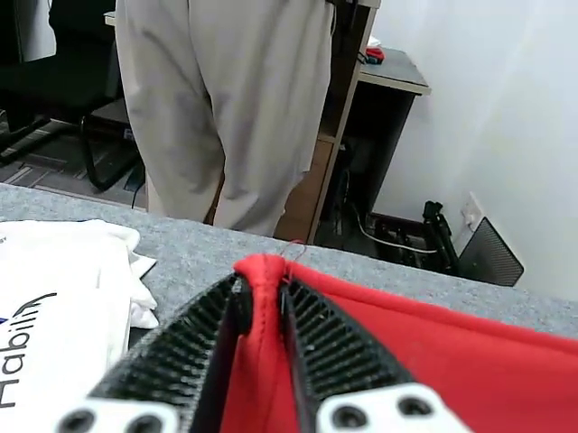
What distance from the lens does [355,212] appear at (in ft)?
5.33

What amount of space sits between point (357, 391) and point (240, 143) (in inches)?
28.06

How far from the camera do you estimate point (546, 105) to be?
1.01 m

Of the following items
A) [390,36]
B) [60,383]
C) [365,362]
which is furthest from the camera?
[390,36]

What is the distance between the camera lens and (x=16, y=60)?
2014 millimetres

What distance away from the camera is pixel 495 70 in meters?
1.20

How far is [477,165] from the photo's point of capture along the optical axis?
1.28 metres

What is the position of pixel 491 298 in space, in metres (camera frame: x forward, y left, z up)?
(0.438, -0.226, -0.092)

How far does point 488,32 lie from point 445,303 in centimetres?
106.3

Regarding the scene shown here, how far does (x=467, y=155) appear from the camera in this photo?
4.423 ft

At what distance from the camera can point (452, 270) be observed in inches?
52.98

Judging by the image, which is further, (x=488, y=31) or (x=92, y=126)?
(x=92, y=126)

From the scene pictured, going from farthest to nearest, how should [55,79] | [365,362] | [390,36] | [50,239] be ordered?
[55,79] > [390,36] > [50,239] > [365,362]

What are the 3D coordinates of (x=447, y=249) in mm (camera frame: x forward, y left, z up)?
(1381, -567, -126)

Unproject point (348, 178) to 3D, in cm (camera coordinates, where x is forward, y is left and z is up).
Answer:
(146.7, -25.0, 12.0)

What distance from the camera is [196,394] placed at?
0.266ft

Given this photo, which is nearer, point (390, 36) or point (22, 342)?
point (22, 342)

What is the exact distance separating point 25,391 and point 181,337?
10.11 inches

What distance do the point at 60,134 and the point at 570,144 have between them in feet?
7.05

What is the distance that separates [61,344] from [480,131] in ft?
4.28

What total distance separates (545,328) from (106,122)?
6.603 ft

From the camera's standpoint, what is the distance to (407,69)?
1.26 metres

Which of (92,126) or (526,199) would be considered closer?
(526,199)
